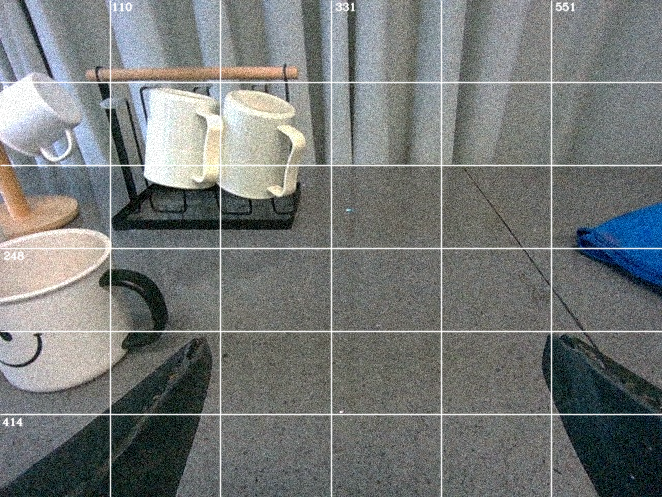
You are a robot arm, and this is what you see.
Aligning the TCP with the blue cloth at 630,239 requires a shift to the right.
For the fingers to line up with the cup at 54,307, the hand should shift 0.182m left.
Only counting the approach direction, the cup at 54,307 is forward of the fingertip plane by 0.128m.
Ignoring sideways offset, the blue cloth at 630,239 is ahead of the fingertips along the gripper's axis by 0.279m.
